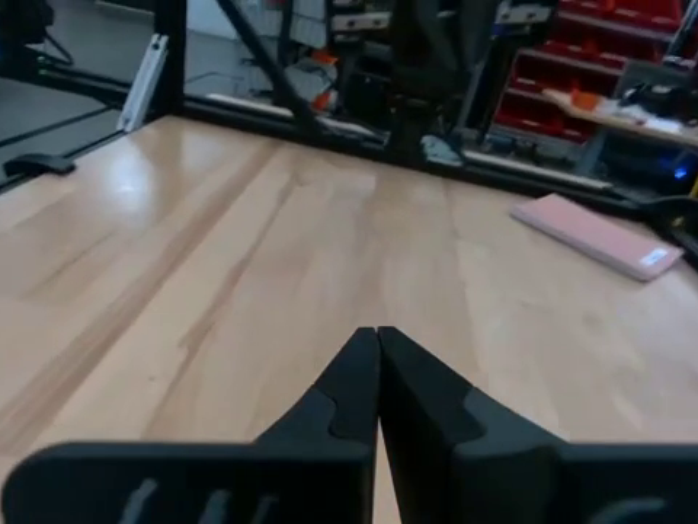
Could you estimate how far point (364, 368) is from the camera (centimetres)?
About 8 cm.
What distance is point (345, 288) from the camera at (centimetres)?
About 38 cm.
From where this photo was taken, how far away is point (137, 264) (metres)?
About 0.35 m.
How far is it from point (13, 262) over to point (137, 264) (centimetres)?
About 8 cm.
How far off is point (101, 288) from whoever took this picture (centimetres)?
About 31 cm.
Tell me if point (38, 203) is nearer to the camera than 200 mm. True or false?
False.
